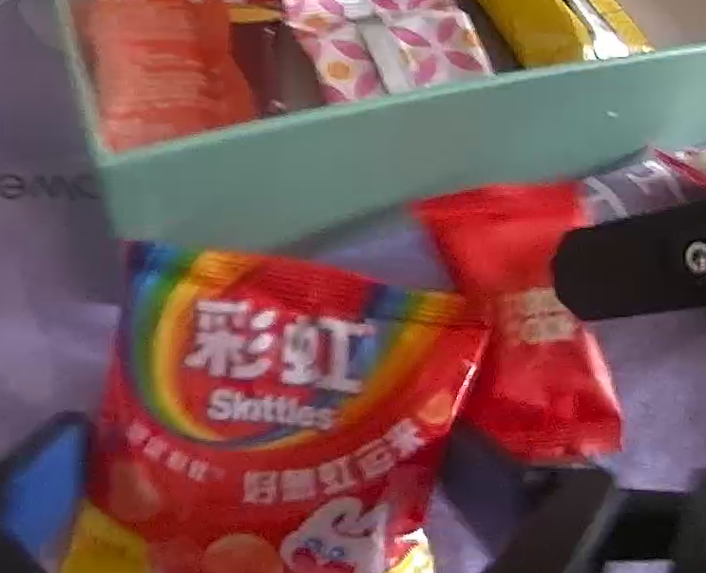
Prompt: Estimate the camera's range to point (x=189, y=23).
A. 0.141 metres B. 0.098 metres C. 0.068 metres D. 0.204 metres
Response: D.

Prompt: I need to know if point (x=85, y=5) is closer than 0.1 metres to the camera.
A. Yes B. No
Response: B.

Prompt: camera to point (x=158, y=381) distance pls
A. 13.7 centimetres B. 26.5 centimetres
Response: A.

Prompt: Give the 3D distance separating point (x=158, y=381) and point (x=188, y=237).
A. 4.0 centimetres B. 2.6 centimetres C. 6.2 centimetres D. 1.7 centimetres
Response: A.

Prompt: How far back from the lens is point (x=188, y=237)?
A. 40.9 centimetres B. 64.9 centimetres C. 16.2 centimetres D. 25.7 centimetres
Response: C.

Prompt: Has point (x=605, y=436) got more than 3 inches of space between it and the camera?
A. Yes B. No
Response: A.

